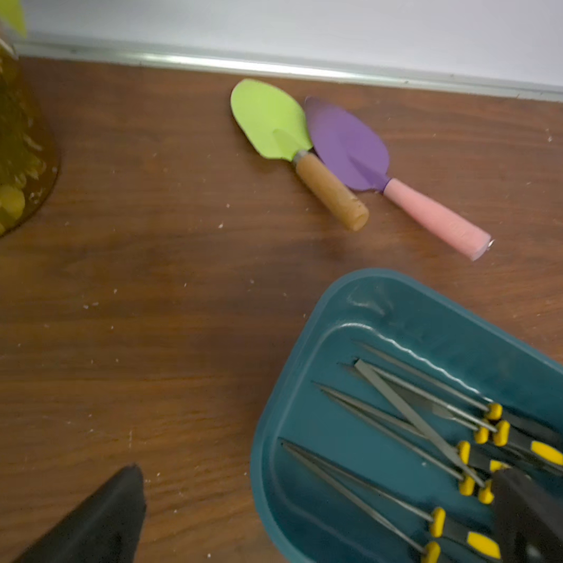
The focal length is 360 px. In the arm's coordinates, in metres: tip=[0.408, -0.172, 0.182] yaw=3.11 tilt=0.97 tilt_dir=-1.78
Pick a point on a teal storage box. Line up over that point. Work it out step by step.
Teal storage box: pixel (381, 308)
Where the gripper would land: (265, 473)
Offset right in the image ~ 0.082 m
Offset up in the image ~ 0.100 m
Image right, in the arm's axes = (cos(yaw), sin(yaw)) = (cos(3.11), sin(3.11)) = (-1.000, 0.032)
Image up, in the arm's axes = (-sin(yaw), cos(yaw)) = (-0.032, -1.000)
Move = offset right * image right + offset up * image up = 0.082 * (-1.000, 0.032) + 0.100 * (-0.032, -1.000) = (-0.085, -0.097) m
Goal = tip + move = (0.408, -0.172) + (-0.085, -0.097) = (0.323, -0.269) m
Length of the move = sqrt((-0.085)**2 + (-0.097)**2) = 0.129 m
Lined up already (within 0.02 m)? 0.129 >= 0.02, so no
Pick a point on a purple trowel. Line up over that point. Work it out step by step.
Purple trowel: pixel (352, 151)
Where the gripper would land: (265, 473)
Offset right in the image ~ 0.077 m
Offset up in the image ~ 0.262 m
Image right, in the arm's axes = (cos(yaw), sin(yaw)) = (cos(3.11), sin(3.11)) = (-1.000, 0.032)
Image up, in the arm's axes = (-sin(yaw), cos(yaw)) = (-0.032, -1.000)
Move = offset right * image right + offset up * image up = 0.077 * (-1.000, 0.032) + 0.262 * (-0.032, -1.000) = (-0.085, -0.260) m
Goal = tip + move = (0.408, -0.172) + (-0.085, -0.260) = (0.323, -0.432) m
Length of the move = sqrt((-0.085)**2 + (-0.260)**2) = 0.274 m
Lined up already (within 0.02 m)? 0.274 >= 0.02, so no
